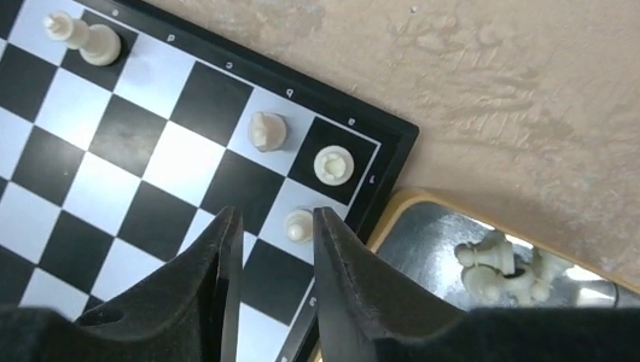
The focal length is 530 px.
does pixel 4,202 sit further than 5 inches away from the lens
Yes
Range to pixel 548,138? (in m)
~0.253 meters
